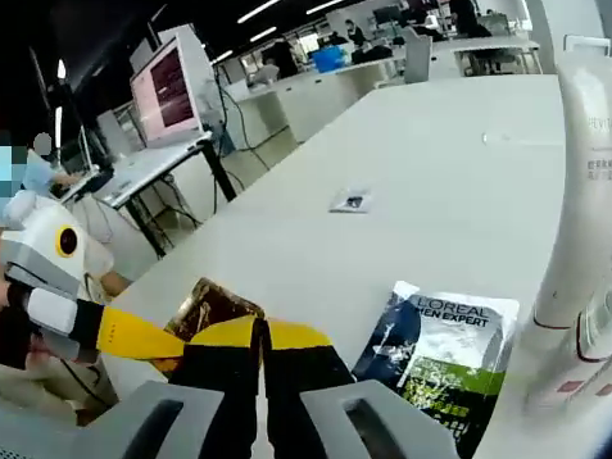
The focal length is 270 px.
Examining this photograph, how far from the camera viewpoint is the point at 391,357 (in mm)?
184

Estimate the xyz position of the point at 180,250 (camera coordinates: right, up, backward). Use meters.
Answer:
(-0.214, -0.040, -0.431)

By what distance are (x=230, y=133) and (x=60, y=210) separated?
369.5cm

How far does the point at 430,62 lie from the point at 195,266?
6.361ft

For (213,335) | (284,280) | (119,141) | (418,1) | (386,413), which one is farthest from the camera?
(119,141)

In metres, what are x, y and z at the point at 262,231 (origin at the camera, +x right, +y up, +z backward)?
(-0.064, -0.003, -0.399)

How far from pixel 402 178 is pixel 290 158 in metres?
0.313

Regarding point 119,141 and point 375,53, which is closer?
point 375,53

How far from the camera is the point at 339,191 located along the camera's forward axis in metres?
0.420

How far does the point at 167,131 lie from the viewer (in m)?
0.586

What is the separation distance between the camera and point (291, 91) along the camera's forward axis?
8.398ft

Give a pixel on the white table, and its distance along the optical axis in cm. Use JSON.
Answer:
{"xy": [434, 167], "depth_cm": 38.1}

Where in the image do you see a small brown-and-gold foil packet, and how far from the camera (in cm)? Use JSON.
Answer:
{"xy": [214, 308], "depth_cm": 13.2}

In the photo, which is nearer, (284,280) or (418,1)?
(284,280)

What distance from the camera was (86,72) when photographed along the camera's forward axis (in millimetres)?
454

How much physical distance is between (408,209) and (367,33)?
18.163ft

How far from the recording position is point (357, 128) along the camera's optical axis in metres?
0.647

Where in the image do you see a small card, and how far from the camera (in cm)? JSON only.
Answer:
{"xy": [349, 200], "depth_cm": 38.9}

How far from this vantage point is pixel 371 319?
0.730 ft

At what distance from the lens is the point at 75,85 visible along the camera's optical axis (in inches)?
19.62

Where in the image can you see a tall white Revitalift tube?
[589, 186]
